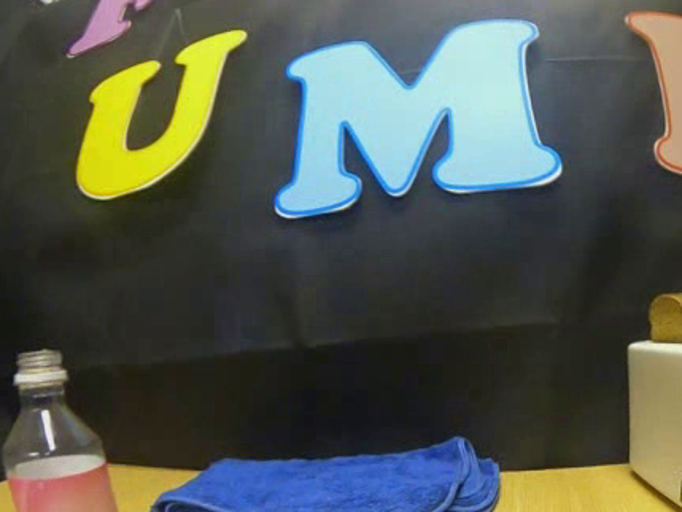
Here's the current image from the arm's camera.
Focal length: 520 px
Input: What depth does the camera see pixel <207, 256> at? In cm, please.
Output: about 66.5 cm
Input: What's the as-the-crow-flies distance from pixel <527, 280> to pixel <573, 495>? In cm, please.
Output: about 27.5 cm
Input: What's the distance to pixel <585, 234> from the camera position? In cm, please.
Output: about 54.0 cm
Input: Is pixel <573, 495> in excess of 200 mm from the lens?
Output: yes
